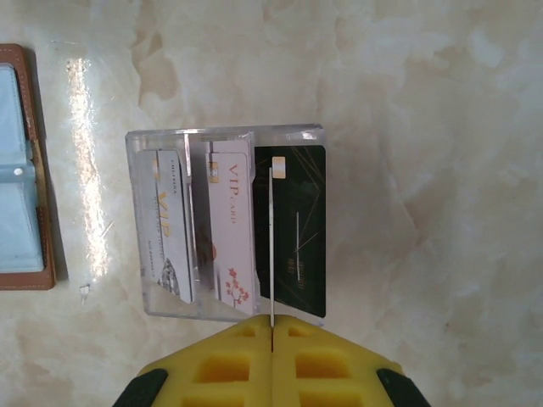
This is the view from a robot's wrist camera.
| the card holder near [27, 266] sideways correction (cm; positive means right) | -16.4 |
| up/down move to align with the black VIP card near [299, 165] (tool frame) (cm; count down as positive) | -2.0 |
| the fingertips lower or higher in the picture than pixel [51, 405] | higher |
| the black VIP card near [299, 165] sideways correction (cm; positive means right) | 1.3 |
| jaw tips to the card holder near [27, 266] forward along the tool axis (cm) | 11.4 |
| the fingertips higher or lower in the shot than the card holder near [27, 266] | lower |
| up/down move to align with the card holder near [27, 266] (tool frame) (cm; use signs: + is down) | 6.0 |
